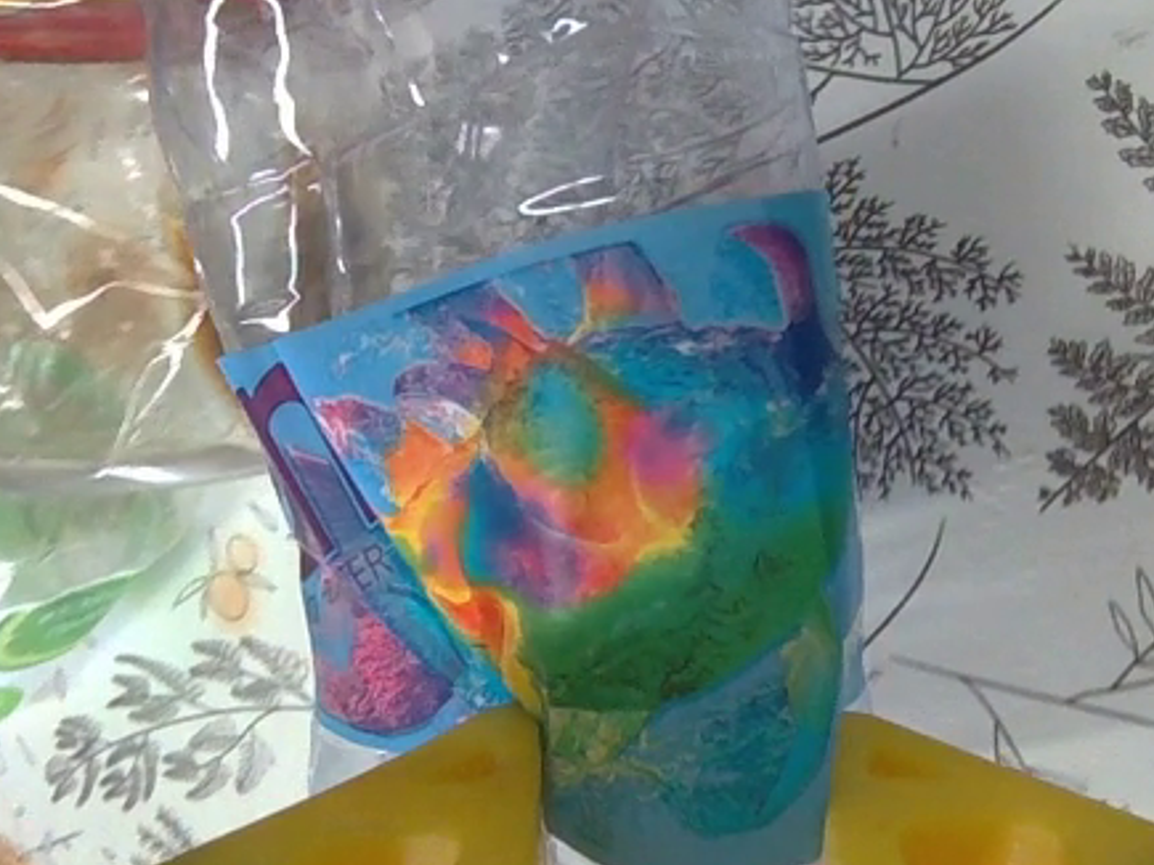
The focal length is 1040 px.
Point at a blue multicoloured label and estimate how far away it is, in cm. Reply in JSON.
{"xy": [563, 460], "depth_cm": 7.4}
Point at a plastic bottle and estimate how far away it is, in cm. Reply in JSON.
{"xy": [529, 319], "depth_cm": 7.5}
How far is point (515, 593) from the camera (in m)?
0.076
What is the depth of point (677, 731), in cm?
7.4
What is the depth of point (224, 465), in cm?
17.3
